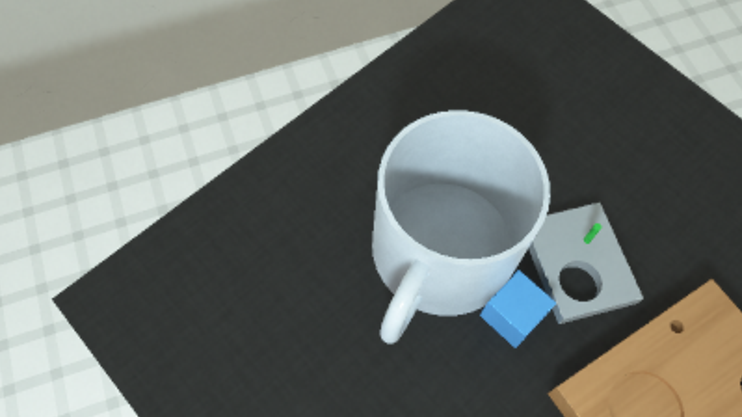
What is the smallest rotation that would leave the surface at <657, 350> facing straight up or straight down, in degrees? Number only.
0
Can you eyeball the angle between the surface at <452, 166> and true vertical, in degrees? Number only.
0
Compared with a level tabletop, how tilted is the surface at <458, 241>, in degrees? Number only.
0
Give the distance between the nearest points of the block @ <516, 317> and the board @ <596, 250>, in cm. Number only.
0.6
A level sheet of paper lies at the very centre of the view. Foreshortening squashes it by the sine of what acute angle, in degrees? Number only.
66
